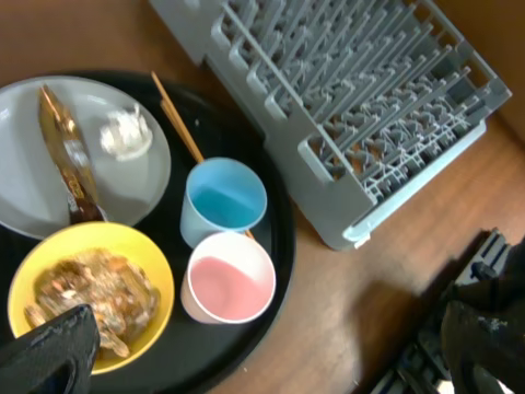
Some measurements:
1. If the image is split into two equal columns numbered 0 and 1 from the left, which holds the chopstick at (167, 105), column 1 or column 0?
column 0
2. Right or left: which direction should I push the yellow bowl at (114, 236) to close its gap with the photo's centre line?
right
